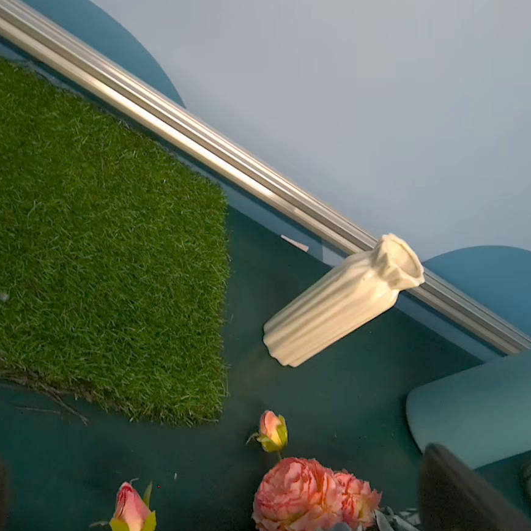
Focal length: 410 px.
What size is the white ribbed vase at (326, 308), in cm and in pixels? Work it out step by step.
True span ~ 17.3 cm
Opposite edges: (267, 346), (414, 253)
Span in the image = sqrt((414 - 267)**2 + (346 - 253)**2) = 174 px
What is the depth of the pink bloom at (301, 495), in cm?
32.8
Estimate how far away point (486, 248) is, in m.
0.562
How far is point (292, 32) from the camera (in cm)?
43.2
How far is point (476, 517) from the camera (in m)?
0.077
